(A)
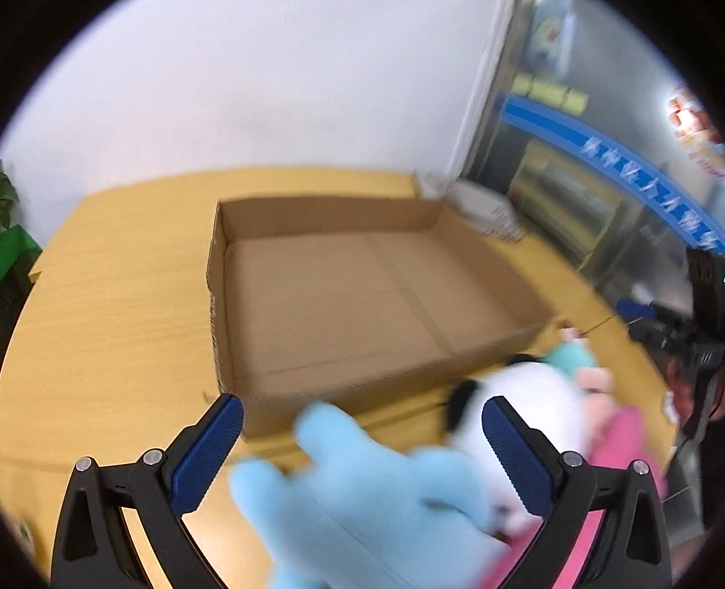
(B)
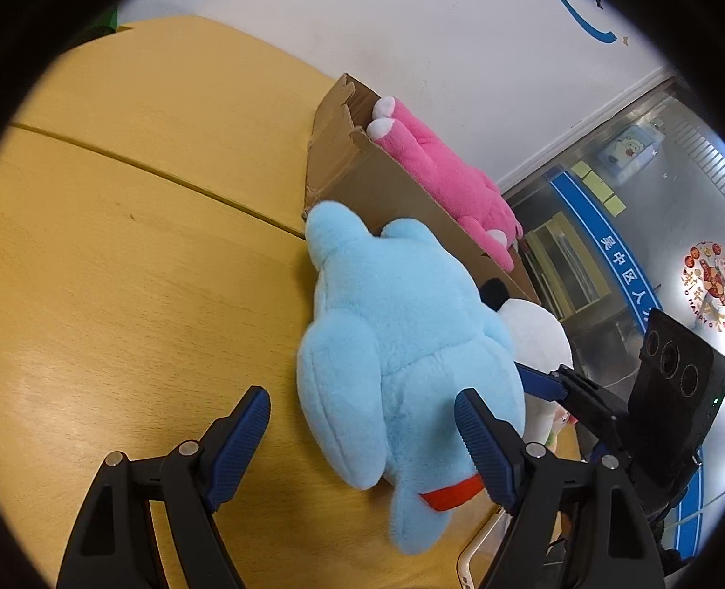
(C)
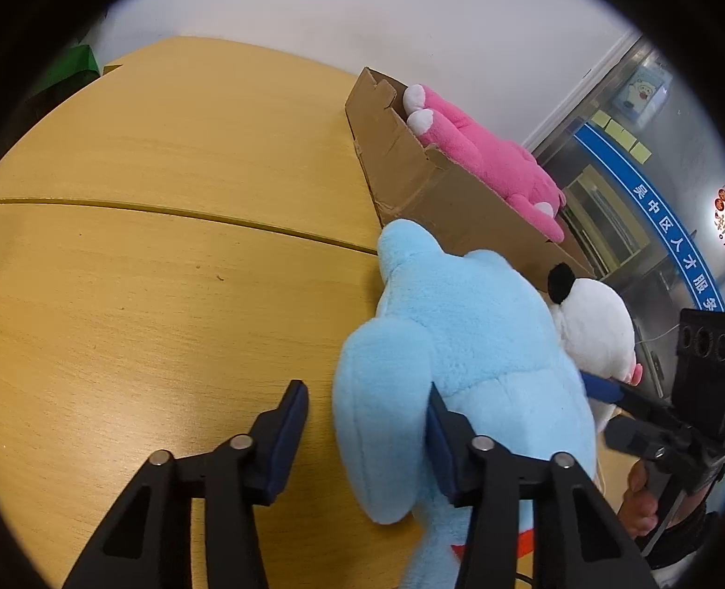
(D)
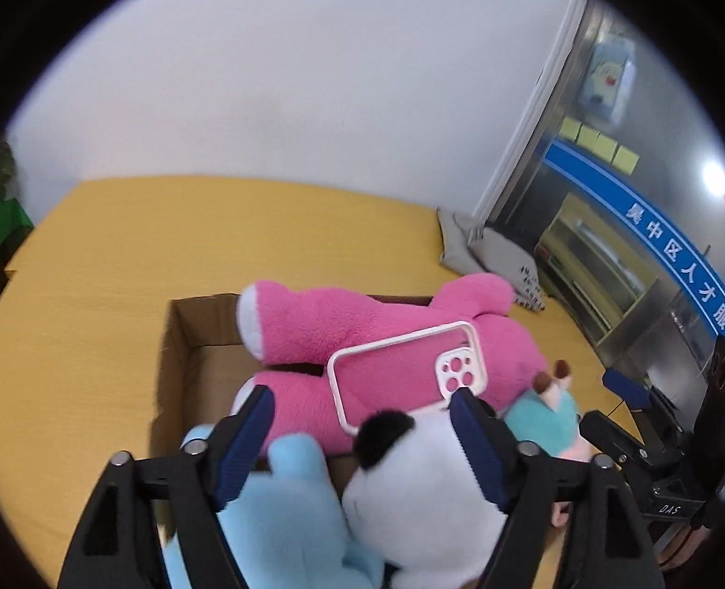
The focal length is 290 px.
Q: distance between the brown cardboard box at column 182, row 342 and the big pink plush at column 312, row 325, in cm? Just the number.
14.7
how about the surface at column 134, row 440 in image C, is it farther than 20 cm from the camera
no
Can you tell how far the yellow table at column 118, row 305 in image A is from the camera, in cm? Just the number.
30.5
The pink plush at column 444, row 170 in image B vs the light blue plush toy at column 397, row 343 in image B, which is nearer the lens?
light blue plush toy
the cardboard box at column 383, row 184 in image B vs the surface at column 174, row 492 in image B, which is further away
cardboard box at column 383, row 184 in image B
